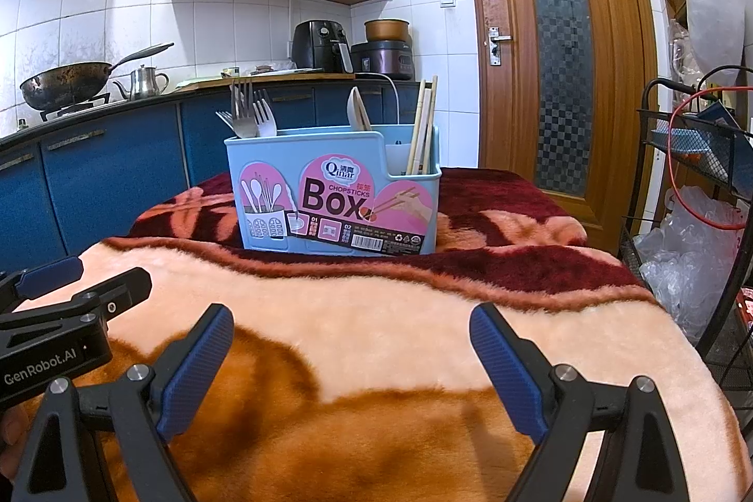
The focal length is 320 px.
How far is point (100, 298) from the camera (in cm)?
11.3
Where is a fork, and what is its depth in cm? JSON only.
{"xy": [245, 128], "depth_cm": 30.3}
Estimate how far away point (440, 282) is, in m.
0.231
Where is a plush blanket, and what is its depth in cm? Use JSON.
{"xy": [350, 411], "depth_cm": 13.3}
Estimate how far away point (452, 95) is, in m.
1.476
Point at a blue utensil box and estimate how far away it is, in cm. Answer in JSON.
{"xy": [312, 189], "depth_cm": 26.6}
